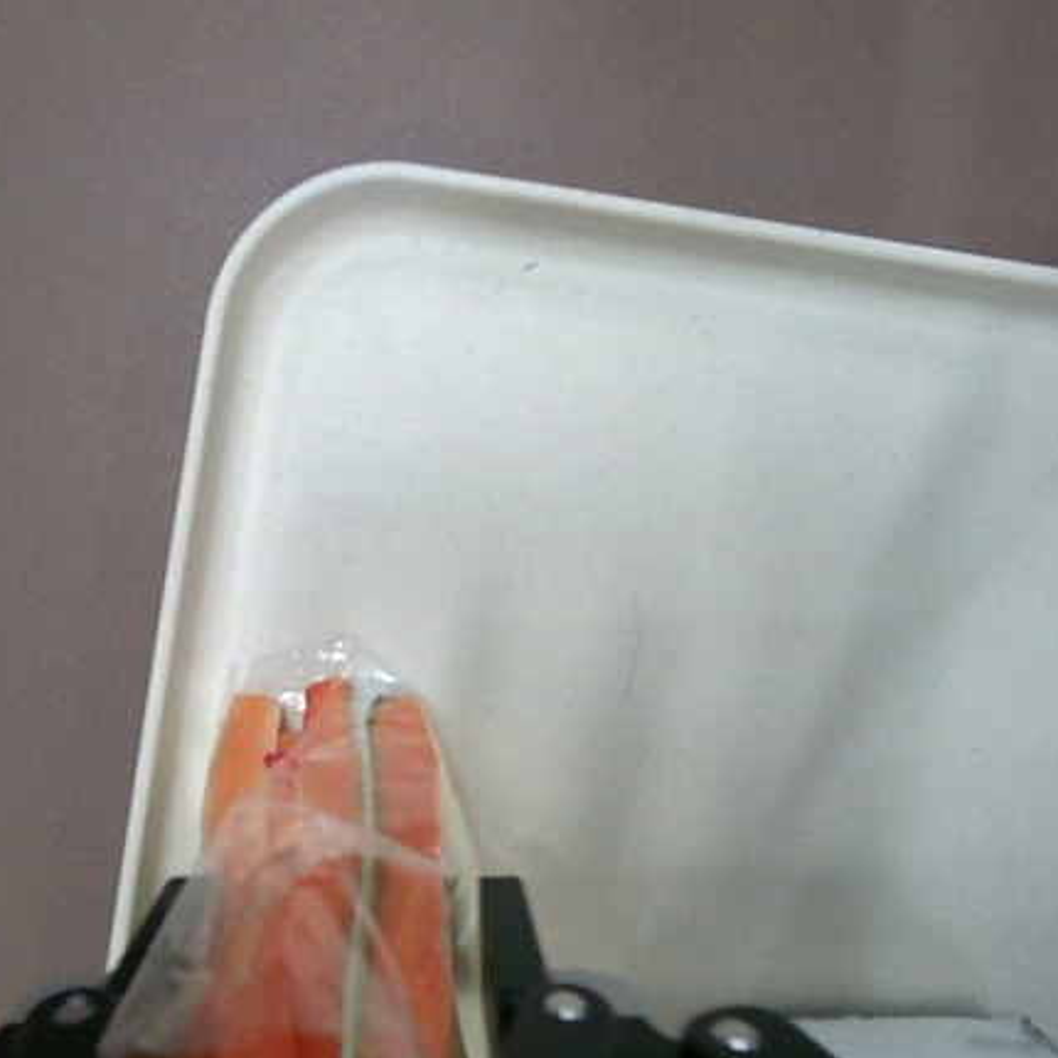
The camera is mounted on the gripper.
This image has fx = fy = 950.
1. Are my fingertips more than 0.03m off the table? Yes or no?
yes
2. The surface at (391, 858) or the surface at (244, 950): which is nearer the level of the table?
the surface at (391, 858)
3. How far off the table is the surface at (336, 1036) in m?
0.081m
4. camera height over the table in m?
0.192m
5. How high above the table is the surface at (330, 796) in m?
0.039m
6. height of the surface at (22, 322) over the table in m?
0.000m
